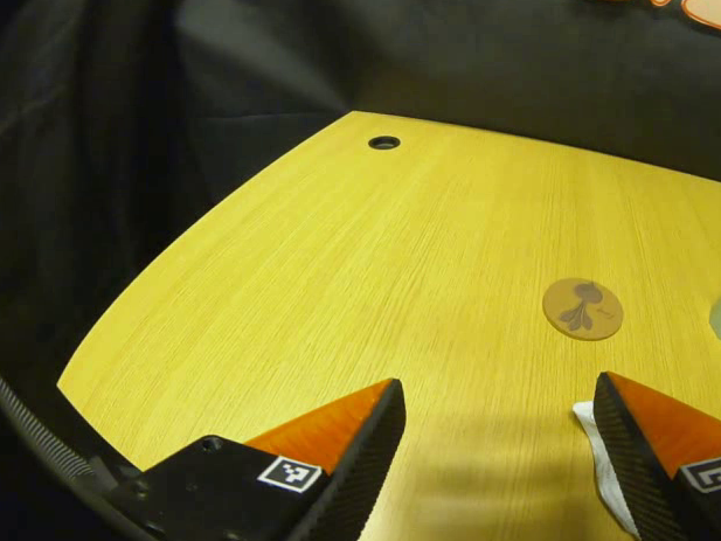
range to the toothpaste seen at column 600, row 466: 20 cm.
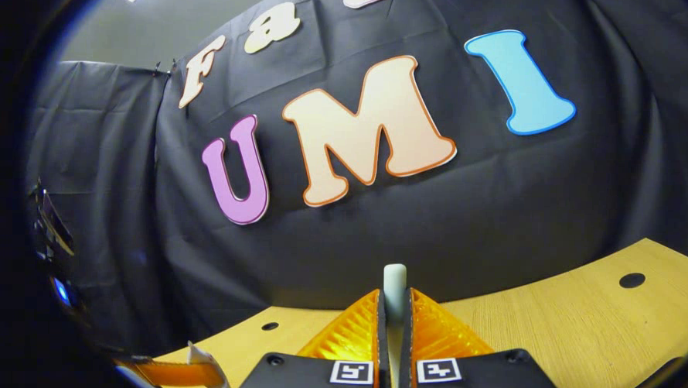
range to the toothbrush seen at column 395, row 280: 13 cm.
